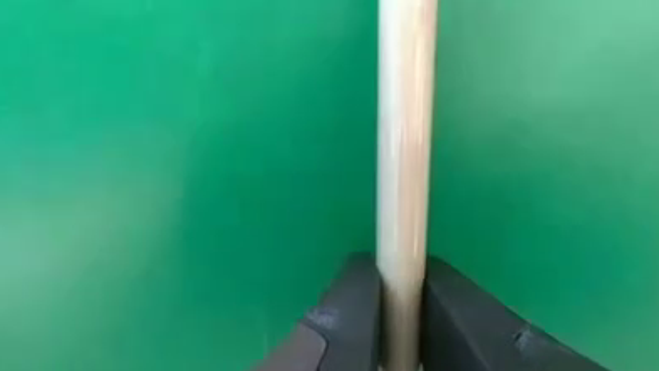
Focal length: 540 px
Operator: I'd like the distance from the camera to the point at (170, 341). Measure in m. Roughly is fine. Leave out the unit.
Robot: 0.12
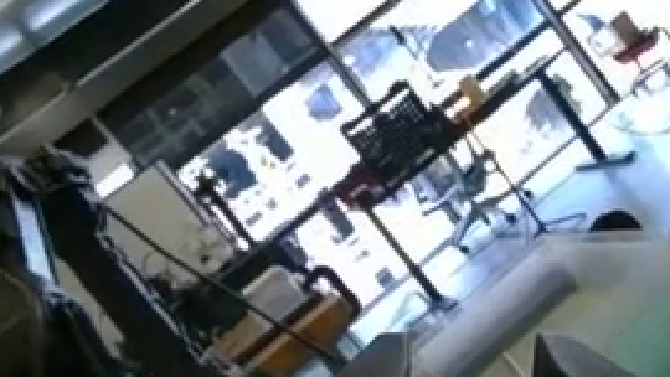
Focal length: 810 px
Operator: I'd like the distance from the camera to the point at (586, 182). Measure in m. Roughly is fine. Leave out the unit.
Robot: 4.66
